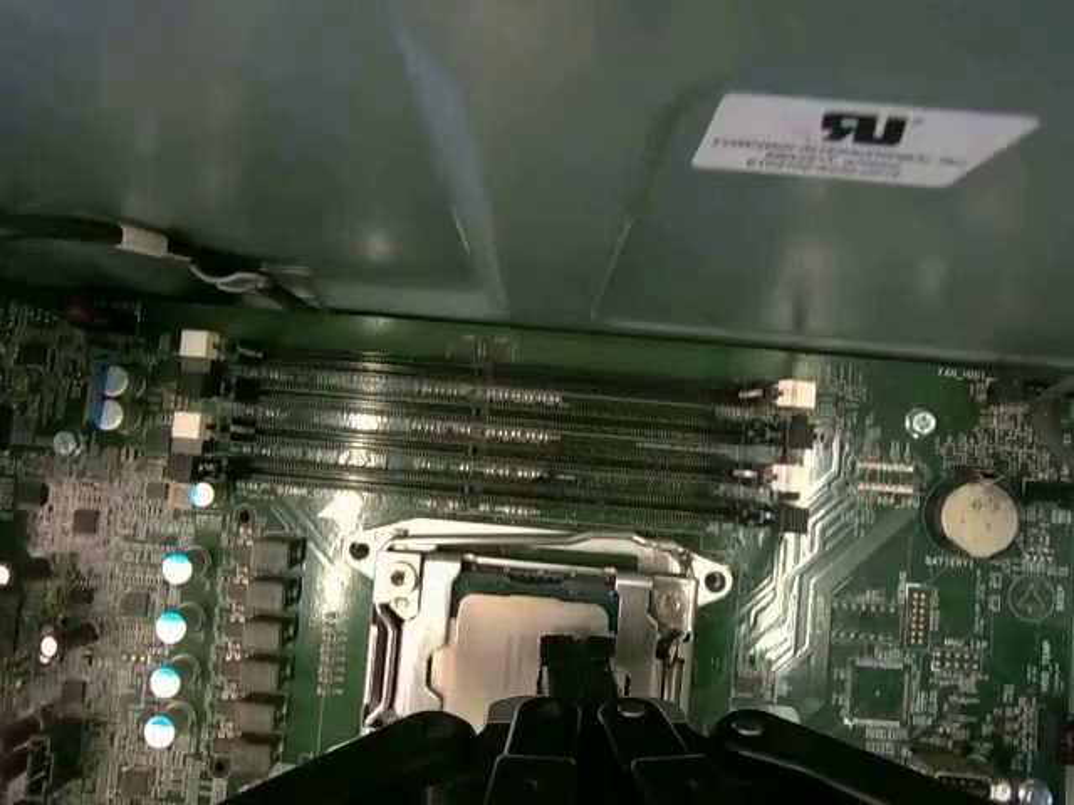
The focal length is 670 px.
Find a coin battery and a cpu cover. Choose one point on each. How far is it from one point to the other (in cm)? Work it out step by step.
Coin battery: pixel (975, 515), depth ≈ 17.0 cm
Cpu cover: pixel (401, 619), depth ≈ 17.2 cm
Offset across the image ≈ 15.1 cm
Depth offset = 17.2 - 17.0 = 0.2 cm
Straight-line distance = √(offset across the image² + depth offset²) = √(15.1² + 0.2²) = 15.1 cm
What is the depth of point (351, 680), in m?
0.174
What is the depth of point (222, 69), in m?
0.070
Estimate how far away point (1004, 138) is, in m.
0.066
